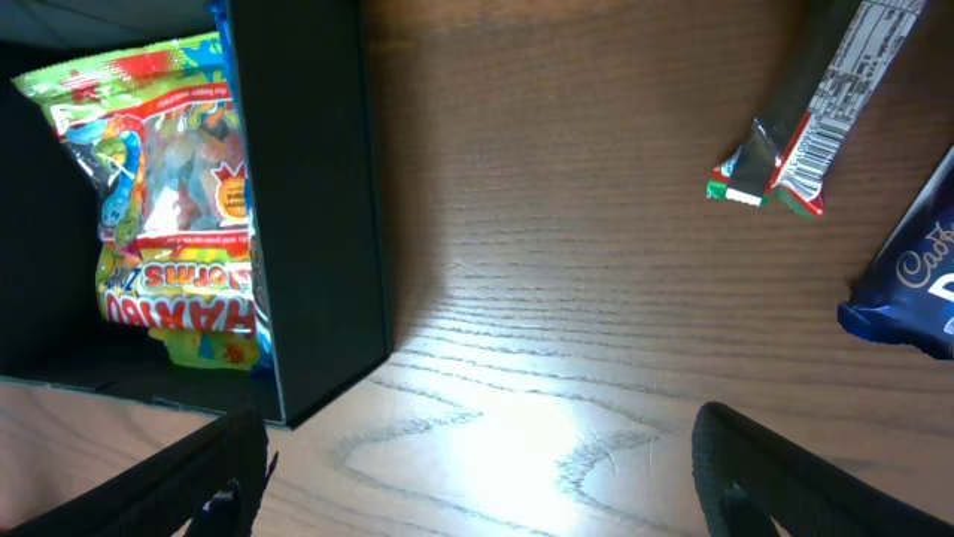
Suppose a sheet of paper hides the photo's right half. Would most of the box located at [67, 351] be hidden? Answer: no
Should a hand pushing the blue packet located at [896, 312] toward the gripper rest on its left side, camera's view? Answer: no
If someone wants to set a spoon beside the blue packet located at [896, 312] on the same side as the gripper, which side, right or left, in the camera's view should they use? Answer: left
